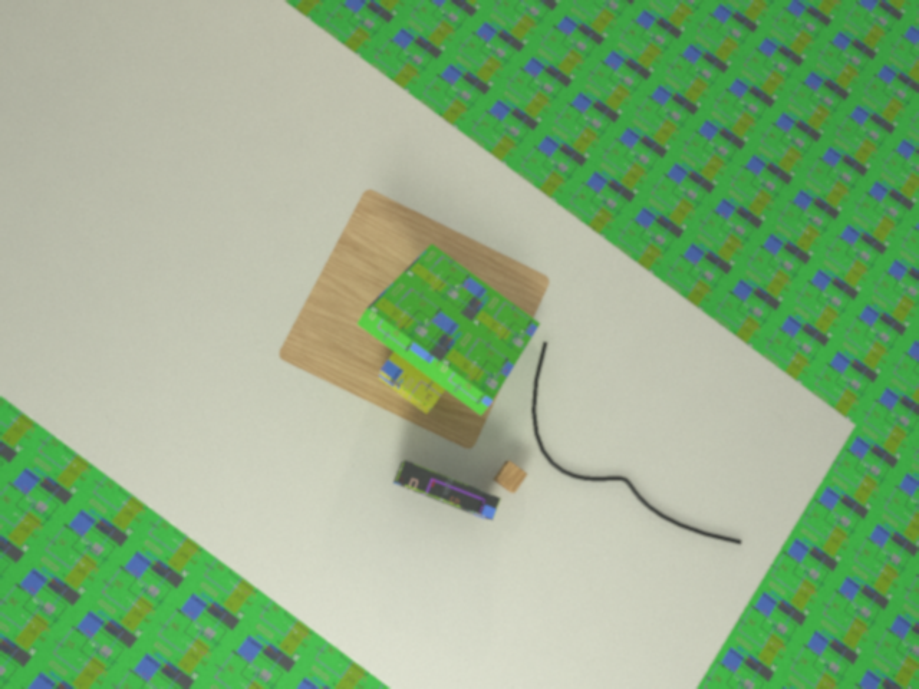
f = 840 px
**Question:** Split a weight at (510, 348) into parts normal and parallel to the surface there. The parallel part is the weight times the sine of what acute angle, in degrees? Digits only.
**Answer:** 41

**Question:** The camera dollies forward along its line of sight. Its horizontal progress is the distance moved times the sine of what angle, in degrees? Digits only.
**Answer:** 12

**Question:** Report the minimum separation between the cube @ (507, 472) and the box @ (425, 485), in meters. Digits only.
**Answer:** 0.019

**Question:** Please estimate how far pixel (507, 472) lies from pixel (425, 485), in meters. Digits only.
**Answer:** 0.114

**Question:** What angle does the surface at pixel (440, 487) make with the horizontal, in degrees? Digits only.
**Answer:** 0

